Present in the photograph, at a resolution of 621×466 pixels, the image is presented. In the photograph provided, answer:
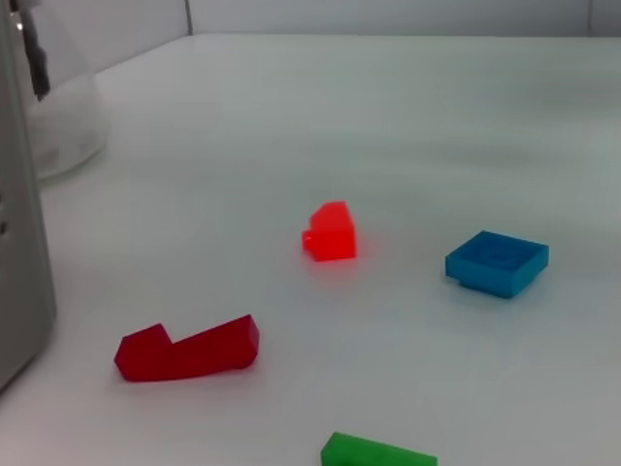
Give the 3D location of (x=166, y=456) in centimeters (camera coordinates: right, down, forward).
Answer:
(-4.4, 6.9, 27.7)

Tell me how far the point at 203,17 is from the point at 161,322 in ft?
1.924

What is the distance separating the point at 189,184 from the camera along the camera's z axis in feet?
1.619

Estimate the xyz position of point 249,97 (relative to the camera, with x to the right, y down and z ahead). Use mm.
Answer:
(-46, -102, 654)

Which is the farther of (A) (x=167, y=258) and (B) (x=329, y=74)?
(B) (x=329, y=74)

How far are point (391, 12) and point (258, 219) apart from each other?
1.469ft

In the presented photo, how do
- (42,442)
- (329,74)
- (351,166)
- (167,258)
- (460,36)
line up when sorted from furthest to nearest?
(460,36) > (329,74) > (351,166) > (167,258) > (42,442)

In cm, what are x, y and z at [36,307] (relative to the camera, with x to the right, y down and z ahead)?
(-9.7, 2.6, 32.0)

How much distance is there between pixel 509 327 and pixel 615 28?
53.8 centimetres

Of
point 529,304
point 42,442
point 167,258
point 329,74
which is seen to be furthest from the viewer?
point 329,74

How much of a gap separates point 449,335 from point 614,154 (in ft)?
0.720

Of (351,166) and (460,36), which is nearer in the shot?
(351,166)

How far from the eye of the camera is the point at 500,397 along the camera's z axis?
0.290m

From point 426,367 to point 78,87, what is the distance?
310 millimetres

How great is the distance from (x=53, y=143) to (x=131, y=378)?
233 mm

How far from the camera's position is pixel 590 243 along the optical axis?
0.389 meters

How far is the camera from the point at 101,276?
396 mm

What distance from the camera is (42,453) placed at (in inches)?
11.16

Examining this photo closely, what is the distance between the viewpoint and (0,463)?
0.281m

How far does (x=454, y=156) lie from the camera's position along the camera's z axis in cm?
50.7

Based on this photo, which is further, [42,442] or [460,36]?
[460,36]

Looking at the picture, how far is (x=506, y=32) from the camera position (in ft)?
2.640

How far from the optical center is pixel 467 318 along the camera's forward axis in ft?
1.105
